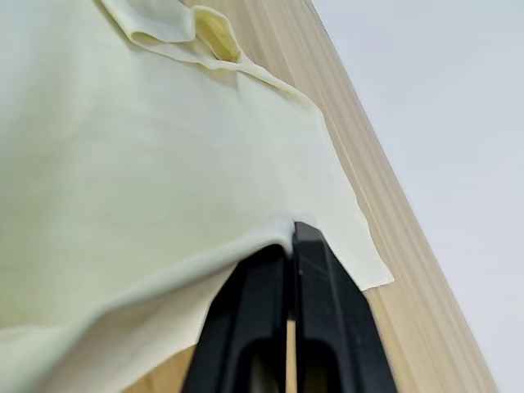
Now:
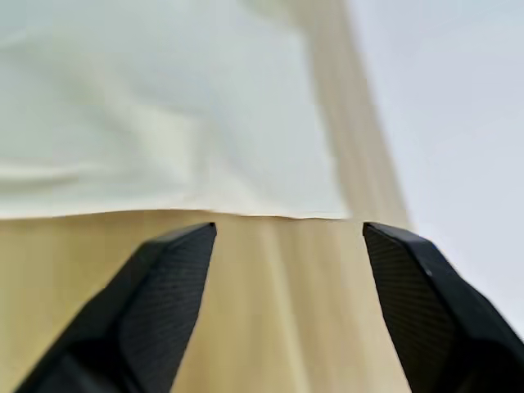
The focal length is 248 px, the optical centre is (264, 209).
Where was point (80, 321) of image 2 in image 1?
on the gripper
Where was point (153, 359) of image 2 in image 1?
on the gripper
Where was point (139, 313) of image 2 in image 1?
on the gripper
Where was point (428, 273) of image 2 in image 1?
on the gripper
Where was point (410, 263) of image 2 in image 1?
on the gripper
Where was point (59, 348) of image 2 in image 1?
on the gripper
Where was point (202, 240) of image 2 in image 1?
on the gripper
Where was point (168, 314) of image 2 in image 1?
on the gripper
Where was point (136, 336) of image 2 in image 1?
on the gripper
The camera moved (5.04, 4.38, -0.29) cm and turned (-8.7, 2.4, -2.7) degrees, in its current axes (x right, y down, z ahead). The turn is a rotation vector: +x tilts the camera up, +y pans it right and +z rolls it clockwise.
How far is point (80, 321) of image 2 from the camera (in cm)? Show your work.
Match in image 1: it moves with the camera, so can't triangulate
Estimated depth ≈ 5.3 cm
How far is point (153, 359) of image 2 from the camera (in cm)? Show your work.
Match in image 1: it moves with the camera, so can't triangulate
Estimated depth ≈ 6.3 cm
